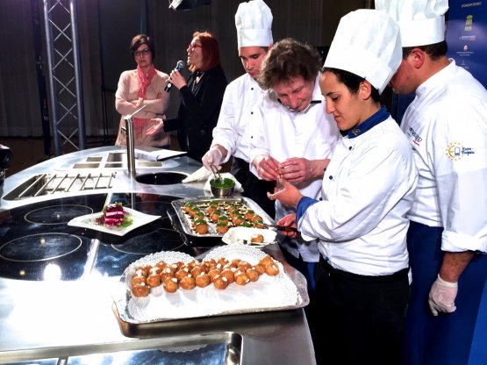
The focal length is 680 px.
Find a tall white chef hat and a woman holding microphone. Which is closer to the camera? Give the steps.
Tall white chef hat: pixel (367, 46), depth ≈ 214.4 cm
Woman holding microphone: pixel (197, 96), depth ≈ 412.1 cm
Comparison: 214.4 < 412.1
Answer: tall white chef hat
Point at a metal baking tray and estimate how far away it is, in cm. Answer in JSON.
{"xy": [204, 311], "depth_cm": 187.2}
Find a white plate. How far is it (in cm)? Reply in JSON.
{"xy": [113, 229], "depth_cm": 241.1}
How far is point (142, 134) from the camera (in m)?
4.71
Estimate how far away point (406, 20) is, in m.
2.41
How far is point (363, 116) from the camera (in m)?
2.19
